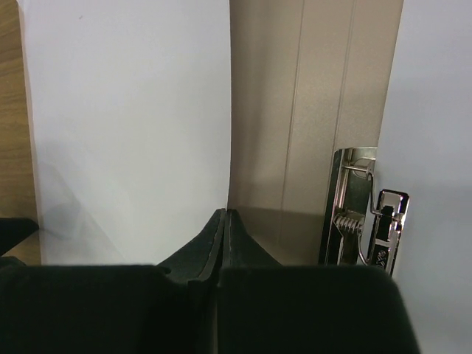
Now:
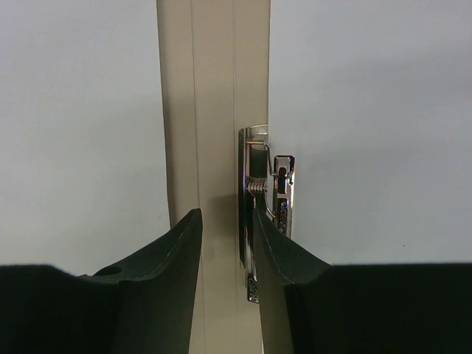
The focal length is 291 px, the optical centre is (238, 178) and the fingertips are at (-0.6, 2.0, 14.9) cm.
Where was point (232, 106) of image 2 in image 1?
[335, 122]
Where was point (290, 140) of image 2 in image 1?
[409, 172]
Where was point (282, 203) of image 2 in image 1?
[381, 252]
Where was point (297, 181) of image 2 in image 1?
[408, 228]
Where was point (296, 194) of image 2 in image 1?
[403, 244]
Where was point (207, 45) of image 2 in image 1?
[315, 46]
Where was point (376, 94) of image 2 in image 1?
out of view
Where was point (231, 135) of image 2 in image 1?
[329, 154]
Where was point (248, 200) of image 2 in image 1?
[334, 238]
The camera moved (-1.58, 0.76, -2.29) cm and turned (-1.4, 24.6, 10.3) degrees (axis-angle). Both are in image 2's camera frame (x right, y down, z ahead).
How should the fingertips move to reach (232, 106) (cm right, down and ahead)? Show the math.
Same point in image 1: (335, 122)
Lens distortion: small
With the camera's turn undone = (335, 122) rotated by (1.4, -24.6, -10.3) degrees = (196, 112)
Disparity in x = 196 - 232 = -36 px
Pixels from centre = 196 - 238 = -42 px
Depth = (focal length * move right - pixels from centre * move ahead) / disparity = (291 * (-1.58) - (-42) * (-2.29)) / (-36) = (-459.78 - 96.18) / (-36) = -555.96 / (-36) = 15.4 cm
Right of the camera = (x - centre x) * depth / focal length = (232 - 238) * 15.4 / 291 = -0.3 cm
Down from the camera = (y - centre y) * depth / focal length = (106 - 178) * 15.4 / 291 = -3.8 cm
From the fingertips = (right, down, depth) - fingertips = (-0.3, -3.8, 15.4) - (-0.6, 2.0, 14.9) = (0.3, -5.8, 0.5) cm
Between the fingers? no
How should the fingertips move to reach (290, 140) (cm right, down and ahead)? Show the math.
Same point in image 1: (409, 172)
Lens distortion: small
With the camera's turn undone = (409, 172) rotated by (1.4, -24.6, -10.3) degrees = (265, 150)
Disparity in x = 265 - 290 = -25 px
Pixels from centre = 265 - 238 = 27 px
Depth = (focal length * move right - pixels from centre * move ahead) / disparity = (291 * (-1.58) - 27 * (-2.29)) / (-25) = (-459.78 - (-61.83)) / (-25) = -397.95 / (-25) = 15.9 cm
Right of the camera = (x - centre x) * depth / focal length = (290 - 238) * 15.9 / 291 = 2.8 cm
Down from the camera = (y - centre y) * depth / focal length = (140 - 178) * 15.9 / 291 = -2.1 cm
From the fingertips = (right, down, depth) - fingertips = (2.8, -2.1, 15.9) - (-0.6, 2.0, 14.9) = (3.4, -4.1, 1.0) cm
Between the fingers? no
